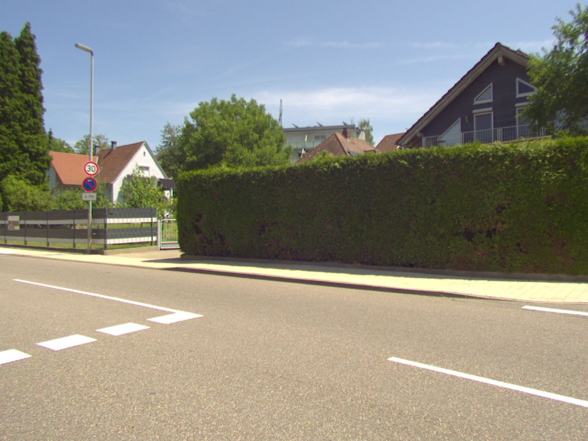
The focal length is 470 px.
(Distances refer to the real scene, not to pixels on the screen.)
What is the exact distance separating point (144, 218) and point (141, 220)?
0.12 m

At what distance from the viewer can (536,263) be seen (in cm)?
932

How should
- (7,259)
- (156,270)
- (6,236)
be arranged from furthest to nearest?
(6,236) > (7,259) > (156,270)

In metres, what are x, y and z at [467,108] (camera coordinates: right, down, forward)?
(8.60, -5.37, 22.93)

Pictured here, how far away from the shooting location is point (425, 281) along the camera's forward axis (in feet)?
31.0

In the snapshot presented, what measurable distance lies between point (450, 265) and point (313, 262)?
353 centimetres

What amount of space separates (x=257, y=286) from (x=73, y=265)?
8658 mm

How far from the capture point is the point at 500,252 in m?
9.53

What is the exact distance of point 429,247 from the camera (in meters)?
10.1

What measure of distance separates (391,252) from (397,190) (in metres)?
1.36

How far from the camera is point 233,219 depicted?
1363cm

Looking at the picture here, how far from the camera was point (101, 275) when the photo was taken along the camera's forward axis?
12.6 metres

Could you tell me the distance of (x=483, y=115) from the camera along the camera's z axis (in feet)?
73.9

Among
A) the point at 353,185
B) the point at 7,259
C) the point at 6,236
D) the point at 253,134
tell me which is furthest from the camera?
the point at 253,134

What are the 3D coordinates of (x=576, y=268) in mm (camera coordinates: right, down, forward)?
(5619, 936, 9251)

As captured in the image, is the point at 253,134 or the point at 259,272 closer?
the point at 259,272

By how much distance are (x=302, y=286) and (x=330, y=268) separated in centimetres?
191

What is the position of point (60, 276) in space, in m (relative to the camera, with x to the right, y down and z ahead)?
(-6.23, 1.44, 12.61)

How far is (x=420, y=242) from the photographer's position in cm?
1017

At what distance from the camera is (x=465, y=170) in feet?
31.8

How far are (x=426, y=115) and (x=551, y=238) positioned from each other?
15.2 meters

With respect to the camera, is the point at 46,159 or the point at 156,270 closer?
the point at 156,270

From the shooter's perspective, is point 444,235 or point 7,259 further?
point 7,259
